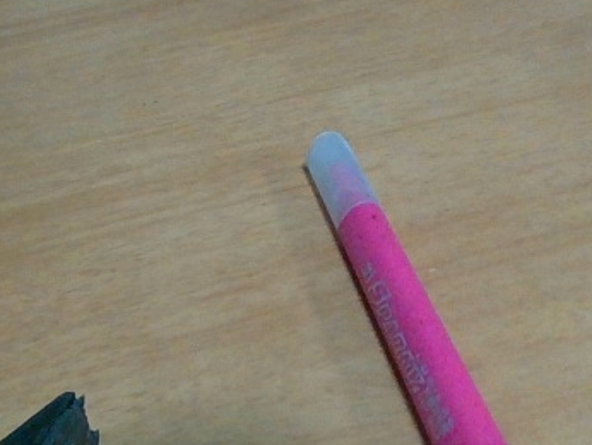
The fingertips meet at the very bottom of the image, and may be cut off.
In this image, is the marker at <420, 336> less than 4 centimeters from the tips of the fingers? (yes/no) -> No.
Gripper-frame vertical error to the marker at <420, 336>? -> Down: 2.4 centimeters.
